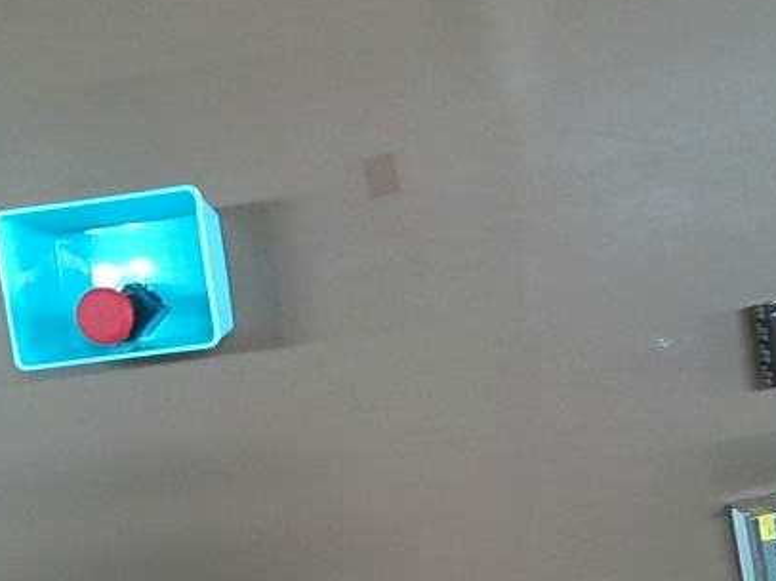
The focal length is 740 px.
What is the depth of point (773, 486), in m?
0.563
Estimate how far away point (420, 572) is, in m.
0.580
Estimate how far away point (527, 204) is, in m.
0.549
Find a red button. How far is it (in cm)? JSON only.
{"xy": [103, 309], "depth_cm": 49.0}
